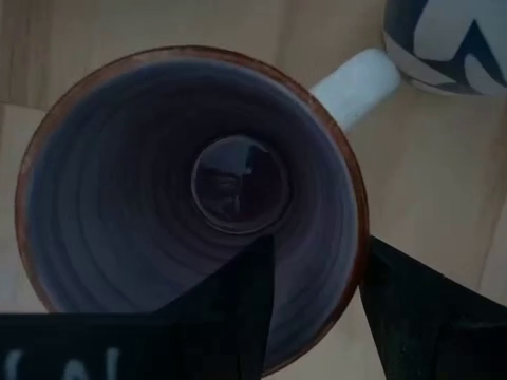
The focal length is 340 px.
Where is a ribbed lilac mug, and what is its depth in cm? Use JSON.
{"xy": [189, 157], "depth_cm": 16.0}
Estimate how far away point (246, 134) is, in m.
0.16
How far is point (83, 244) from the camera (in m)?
0.10
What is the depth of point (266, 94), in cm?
8.8
